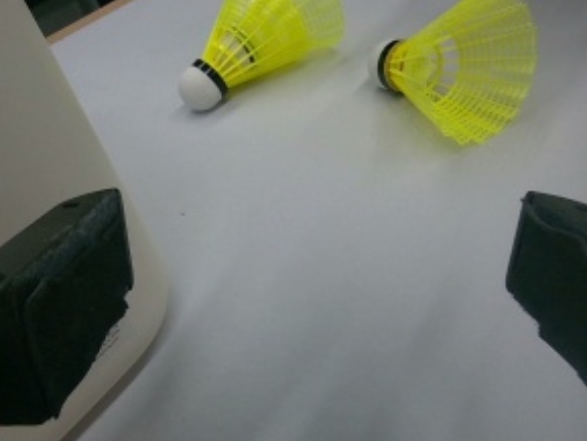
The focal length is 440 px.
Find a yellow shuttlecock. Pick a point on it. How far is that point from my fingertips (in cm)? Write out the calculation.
Where the fingertips would meet: at (309, 210), depth: about 10.8 cm
Yellow shuttlecock: at (460, 68), depth: about 21.8 cm
Forward = object depth - fingertip depth = 21.8 - 10.8 = 11.0 cm
Right of the fingertips: about 7.9 cm
Down from the fingertips: about -7.6 cm
Straight-line distance = sqrt(forward^2 + right^2 + down^2) = sqrt(11.0^2 + 7.9^2 + (-7.6)^2) = 15.5 cm
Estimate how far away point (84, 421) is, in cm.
14.7
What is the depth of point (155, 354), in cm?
16.1
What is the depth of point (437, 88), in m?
0.224
